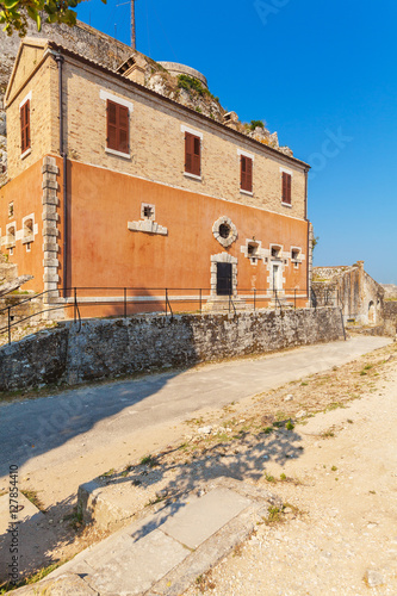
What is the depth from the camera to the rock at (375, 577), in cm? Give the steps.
Opposite edges: (363, 578), (383, 578)
True size parallel to the image plane ≈ 16.9 cm
Size in pixels = 383 - 363 = 20 px
Focal length ≈ 320 px
Depth = focal length × true size / size in pixels = 320 × 16.9 / 20 = 270.4 cm
